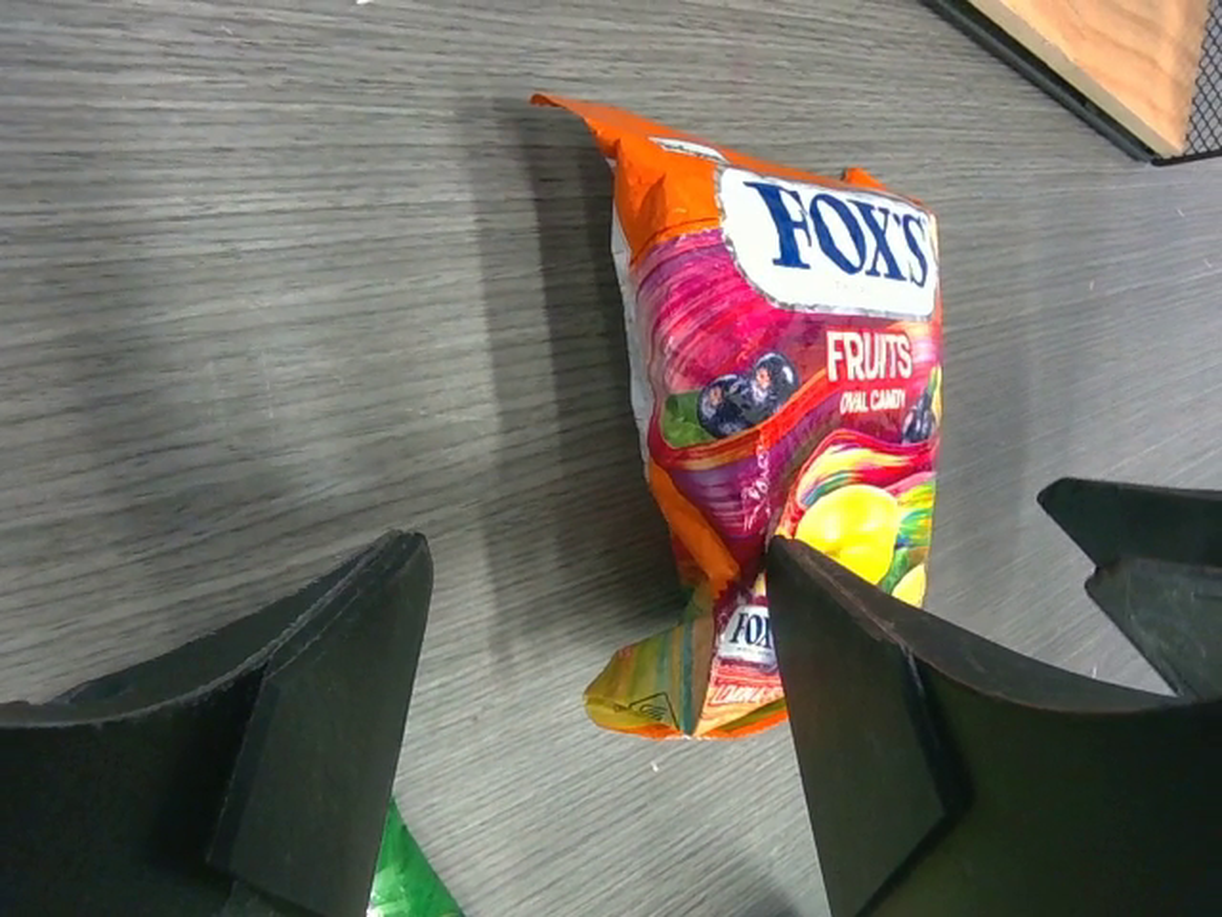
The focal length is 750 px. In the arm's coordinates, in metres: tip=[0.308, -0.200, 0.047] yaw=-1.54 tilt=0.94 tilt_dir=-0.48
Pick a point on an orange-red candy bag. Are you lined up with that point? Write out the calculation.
Orange-red candy bag: at (783, 295)
Going straight down, the gripper lands at: (517, 529)
Offset right in the image: about 0.034 m
Offset up in the image: about 0.052 m
Image right, in the arm's axes = (cos(yaw), sin(yaw)) = (cos(-1.54), sin(-1.54)) = (0.031, -1.000)
Image up, in the arm's axes = (-sin(yaw), cos(yaw)) = (1.000, 0.031)
Move = offset right * image right + offset up * image up = 0.034 * (0.031, -1.000) + 0.052 * (1.000, 0.031) = (0.053, -0.032) m
Goal = tip + move = (0.308, -0.200) + (0.053, -0.032) = (0.361, -0.232) m
Length of the move = sqrt(0.053^2 + (-0.032)^2) = 0.062 m
Lined up (within 0.02 m)? 0.062 >= 0.02, so no
